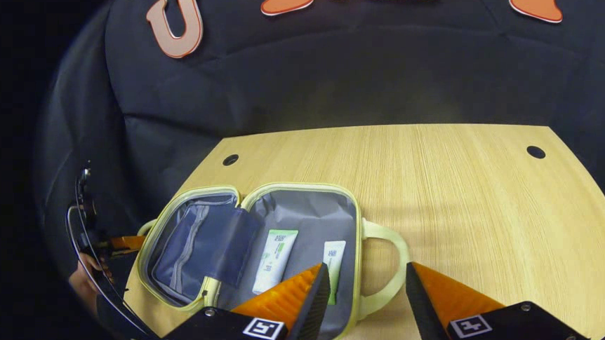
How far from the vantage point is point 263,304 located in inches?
3.79

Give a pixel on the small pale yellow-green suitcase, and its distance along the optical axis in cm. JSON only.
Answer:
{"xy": [248, 249], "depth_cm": 33.8}

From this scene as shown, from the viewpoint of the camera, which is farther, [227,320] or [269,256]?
[269,256]

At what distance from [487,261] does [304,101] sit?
1.779 feet

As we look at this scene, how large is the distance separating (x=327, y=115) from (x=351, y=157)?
15.1 centimetres

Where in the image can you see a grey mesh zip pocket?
(192,249)

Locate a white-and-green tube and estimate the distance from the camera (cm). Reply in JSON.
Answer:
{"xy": [274, 261], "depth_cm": 30.6}

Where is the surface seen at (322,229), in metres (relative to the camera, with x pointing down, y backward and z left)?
(0.109, -0.356, -0.029)

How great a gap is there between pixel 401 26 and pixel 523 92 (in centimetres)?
32.8

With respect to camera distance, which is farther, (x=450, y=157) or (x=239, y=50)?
(x=239, y=50)

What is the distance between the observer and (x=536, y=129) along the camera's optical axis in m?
0.347

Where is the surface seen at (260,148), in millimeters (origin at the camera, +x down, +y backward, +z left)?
(-68, -634, 122)

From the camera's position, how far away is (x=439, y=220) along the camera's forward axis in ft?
1.012

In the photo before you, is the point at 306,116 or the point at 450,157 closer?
the point at 450,157

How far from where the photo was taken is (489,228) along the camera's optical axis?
0.255 metres

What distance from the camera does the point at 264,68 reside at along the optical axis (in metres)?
0.491

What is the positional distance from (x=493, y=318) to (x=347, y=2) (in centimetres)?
50.0

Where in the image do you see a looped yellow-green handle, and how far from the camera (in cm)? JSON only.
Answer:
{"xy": [385, 270], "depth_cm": 28.0}

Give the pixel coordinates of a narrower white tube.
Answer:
(333, 266)

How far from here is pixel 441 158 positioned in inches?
15.96

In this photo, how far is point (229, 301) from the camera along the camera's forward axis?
0.265m

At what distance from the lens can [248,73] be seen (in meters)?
0.515
